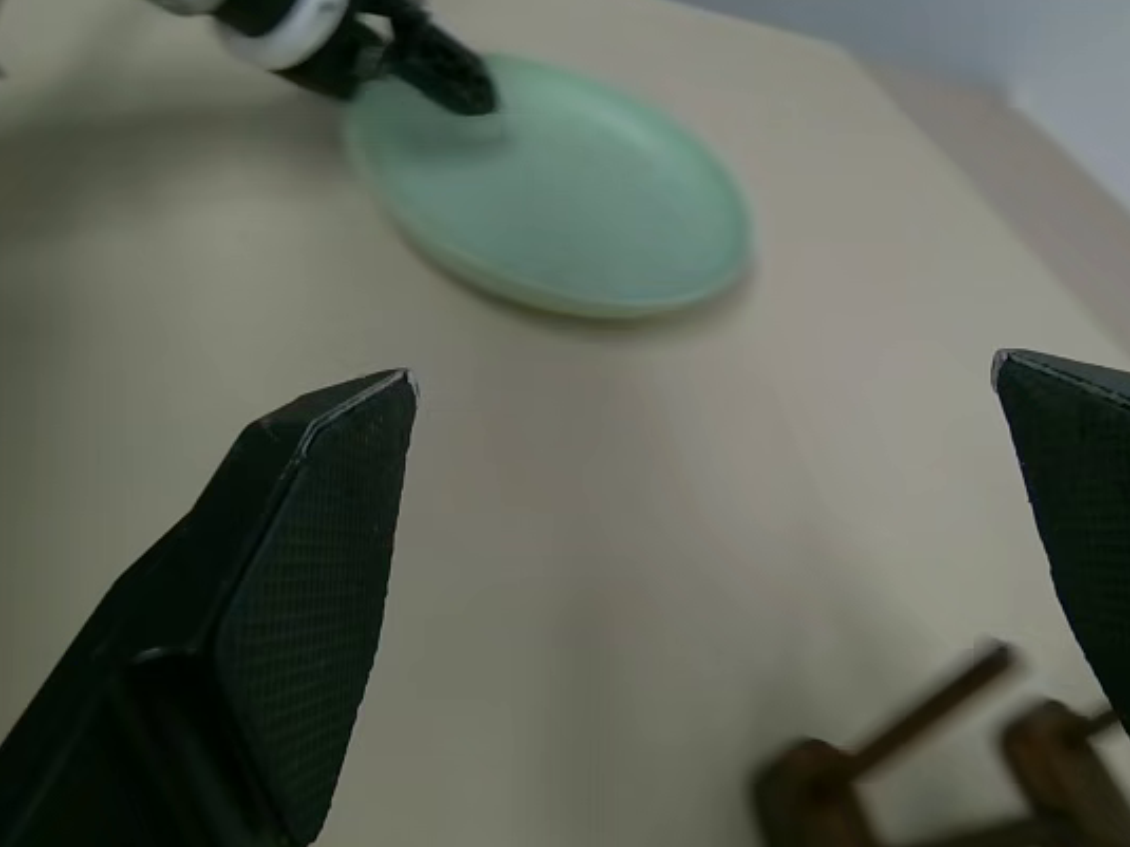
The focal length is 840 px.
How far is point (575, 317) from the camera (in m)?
0.345
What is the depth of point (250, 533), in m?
0.064
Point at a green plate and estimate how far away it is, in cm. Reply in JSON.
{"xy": [573, 201], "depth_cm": 40.3}
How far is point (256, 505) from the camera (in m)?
0.066
